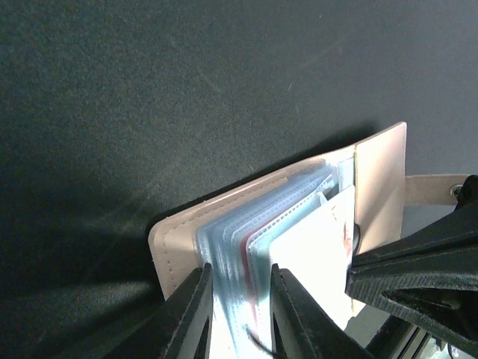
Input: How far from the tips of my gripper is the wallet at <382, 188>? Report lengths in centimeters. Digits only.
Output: 10.6
